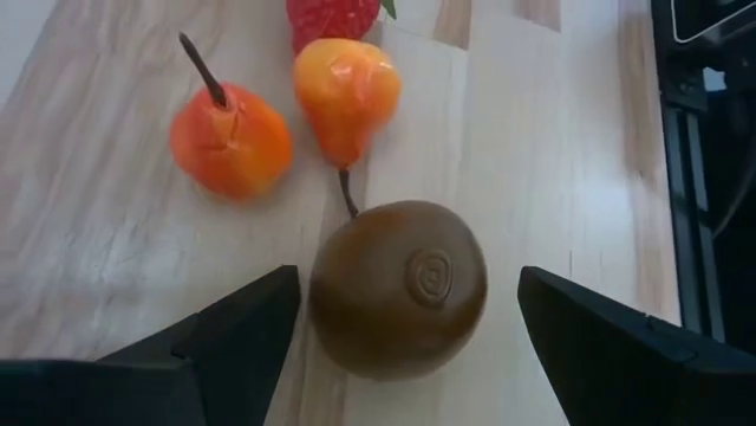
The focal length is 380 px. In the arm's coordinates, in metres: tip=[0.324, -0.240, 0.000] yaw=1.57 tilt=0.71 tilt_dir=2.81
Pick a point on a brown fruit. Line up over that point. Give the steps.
Brown fruit: at (397, 288)
Where the gripper would land: (415, 283)
Gap right in the image ≈ -0.011 m
Gap up in the image ≈ -0.004 m
Image right, in the arm's axes = (cos(yaw), sin(yaw)) = (cos(1.57), sin(1.57)) = (0.001, 1.000)
Image up, in the arm's axes = (-sin(yaw), cos(yaw)) = (-1.000, 0.001)
Move = gap right × image right + gap up × image up = -0.011 × (0.001, 1.000) + (-0.004) × (-1.000, 0.001) = (0.004, -0.011) m
Goal = tip + move = (0.324, -0.240) + (0.004, -0.011) = (0.328, -0.251) m
Distance to move = √(0.004² + (-0.011)²) = 0.012 m
Lined up already (within 0.02 m)? 0.012 < 0.02, so yes
